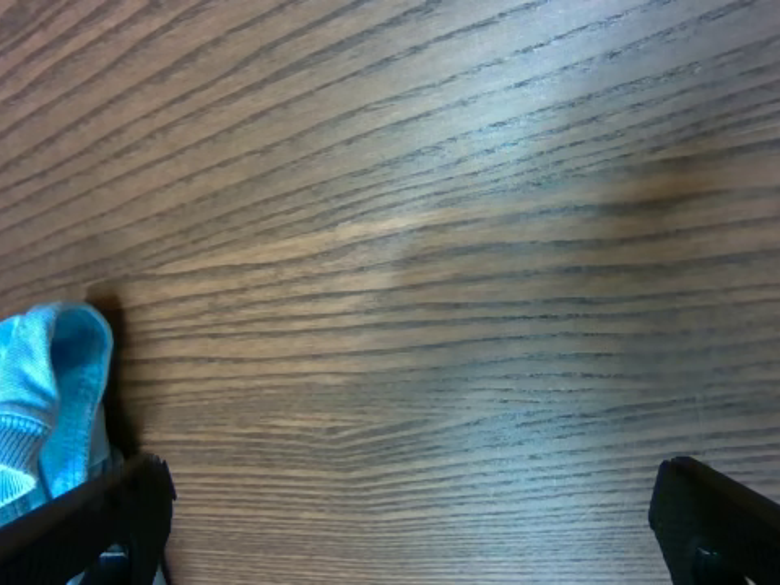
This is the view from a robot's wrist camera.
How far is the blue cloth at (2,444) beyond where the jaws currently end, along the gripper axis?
2.4 inches.

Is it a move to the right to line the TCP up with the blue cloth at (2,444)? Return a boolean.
False

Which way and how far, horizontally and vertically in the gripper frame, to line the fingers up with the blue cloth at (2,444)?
5.3 inches left / 1.8 inches down.

